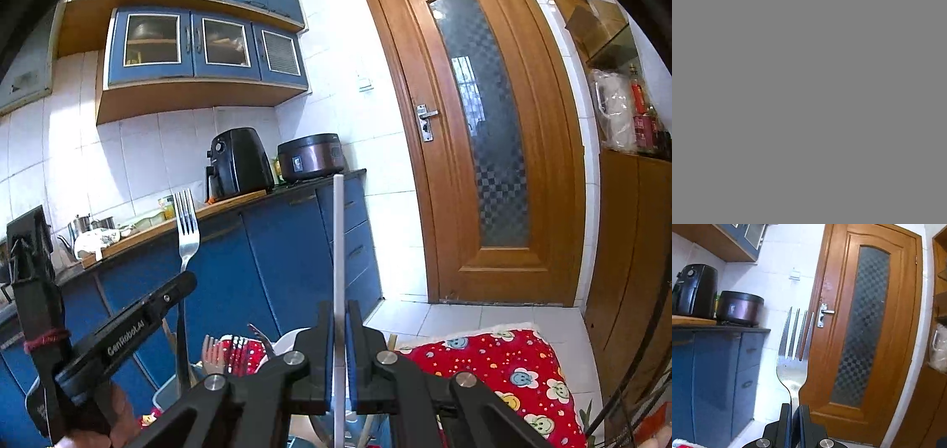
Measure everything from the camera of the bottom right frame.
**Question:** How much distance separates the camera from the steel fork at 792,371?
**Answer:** Around 13.4 cm.

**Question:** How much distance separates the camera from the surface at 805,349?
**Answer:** Around 14.7 cm.

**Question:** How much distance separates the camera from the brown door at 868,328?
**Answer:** Around 126.2 cm.

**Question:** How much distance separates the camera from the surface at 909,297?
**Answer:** Around 121.7 cm.

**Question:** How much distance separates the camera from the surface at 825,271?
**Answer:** Around 127.4 cm.

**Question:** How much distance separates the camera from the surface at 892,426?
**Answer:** Around 120.9 cm.

